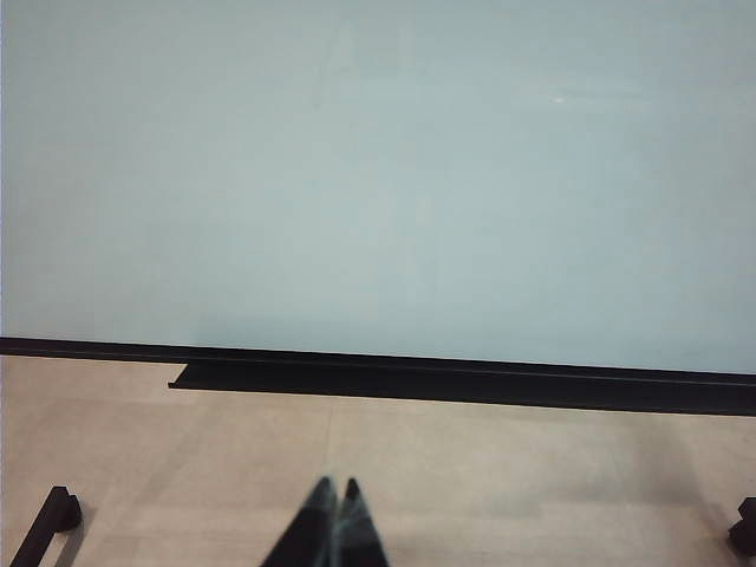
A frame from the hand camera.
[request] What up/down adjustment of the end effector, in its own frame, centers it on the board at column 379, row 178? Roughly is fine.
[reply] 7 cm down
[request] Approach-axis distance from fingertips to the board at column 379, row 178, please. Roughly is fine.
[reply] about 41 cm
